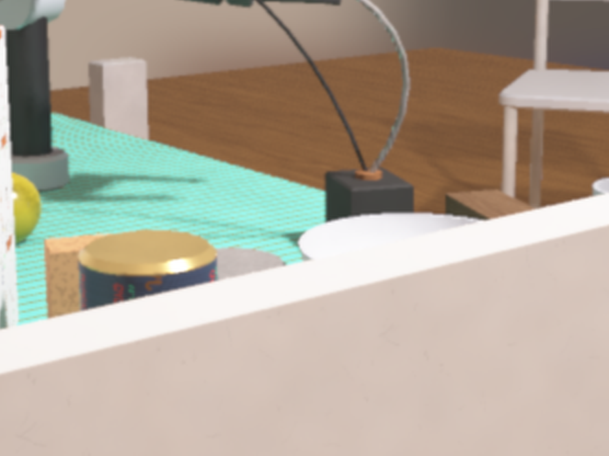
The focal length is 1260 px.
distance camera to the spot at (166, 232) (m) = 0.70
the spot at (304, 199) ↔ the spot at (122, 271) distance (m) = 0.60
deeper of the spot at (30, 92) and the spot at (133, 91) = spot at (133, 91)
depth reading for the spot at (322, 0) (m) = 1.15
